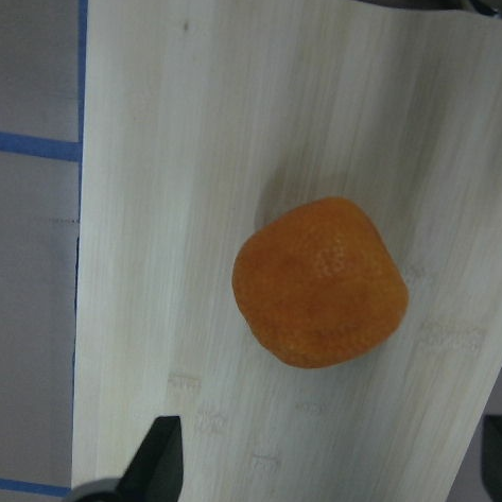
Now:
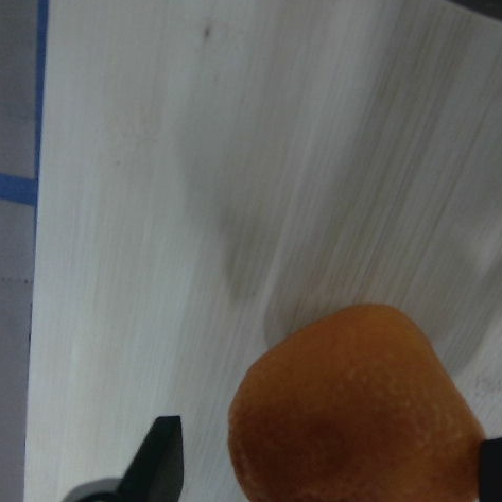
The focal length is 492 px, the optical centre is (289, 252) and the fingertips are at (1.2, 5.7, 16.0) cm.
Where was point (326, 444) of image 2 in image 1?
[294, 270]
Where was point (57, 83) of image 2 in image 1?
[93, 68]
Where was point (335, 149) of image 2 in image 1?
[277, 95]
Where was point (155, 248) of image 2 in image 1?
[163, 179]
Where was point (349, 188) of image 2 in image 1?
[290, 122]
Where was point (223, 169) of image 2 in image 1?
[204, 117]
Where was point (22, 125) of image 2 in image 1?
[69, 104]
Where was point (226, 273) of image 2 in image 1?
[213, 193]
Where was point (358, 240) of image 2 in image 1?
[301, 161]
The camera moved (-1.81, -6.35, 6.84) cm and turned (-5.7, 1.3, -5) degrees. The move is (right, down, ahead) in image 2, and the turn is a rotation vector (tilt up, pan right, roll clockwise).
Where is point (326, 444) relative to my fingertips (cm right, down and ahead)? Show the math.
Match in image 1: (294, 270)
Lens distortion: small
Without the rotation = (294, 270) rotated by (5.7, -1.3, 5) degrees = (283, 221)
Parallax in y = 221 − 444 = -223 px
Pixels from centre = 221 − 252 = -31 px
Depth = (focal length × move down − pixels from centre × move ahead) / parallax = (492 × (-6.35) − (-31) × 6.84) / (-223) = (-3124.2 − (-212.04)) / (-223) = -2912.16 / (-223) = 13.1 cm
Right of the camera = (x − centre x) × depth / focal length = (326 − 289) × 13.1 / 492 = 1.0 cm
Down from the camera = (y − centre y) × depth / focal length = (444 − 252) × 13.1 / 492 = 5.1 cm
From the fingertips = (right, down, depth) − fingertips = (1.0, 5.1, 13.1) − (1.2, 5.7, 16.0) = (-0.2, -0.6, -2.9) cm
Would the fingertips close on that exact spot? maybe
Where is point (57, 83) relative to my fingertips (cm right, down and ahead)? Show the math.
Match in image 1: (93, 68)
Lens distortion: small
Without the rotation = (93, 68) rotated by (5.7, -1.3, 5) degrees = (91, -10)
Parallax in y = -10 − 83 = -93 px
Pixels from centre = -10 − 252 = -262 px
Depth = (focal length × move down − pixels from centre × move ahead) / parallax = (492 × (-6.35) − (-262) × 6.84) / (-93) = (-3124.2 − (-1792.08)) / (-93) = -1332.12 / (-93) = 14.3 cm
Right of the camera = (x − centre x) × depth / focal length = (57 − 289) × 14.3 / 492 = -6.7 cm
Down from the camera = (y − centre y) × depth / focal length = (83 − 252) × 14.3 / 492 = -4.9 cm
From the fingertips = (right, down, depth) − fingertips = (-6.7, -4.9, 14.3) − (1.2, 5.7, 16.0) = (-7.9, -10.6, -1.7) cm
Would the fingertips close on that exact spot? no
